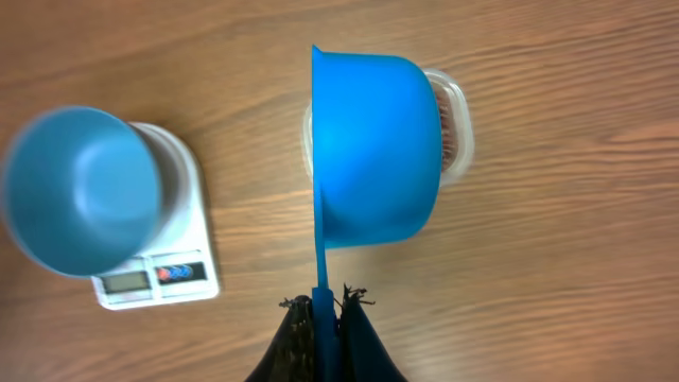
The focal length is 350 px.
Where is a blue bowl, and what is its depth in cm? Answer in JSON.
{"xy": [81, 186], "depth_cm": 39.4}
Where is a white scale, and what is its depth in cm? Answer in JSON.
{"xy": [168, 275], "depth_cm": 41.6}
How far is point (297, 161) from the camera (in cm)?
41.5
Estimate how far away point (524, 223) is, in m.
0.391
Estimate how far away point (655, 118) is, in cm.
37.5
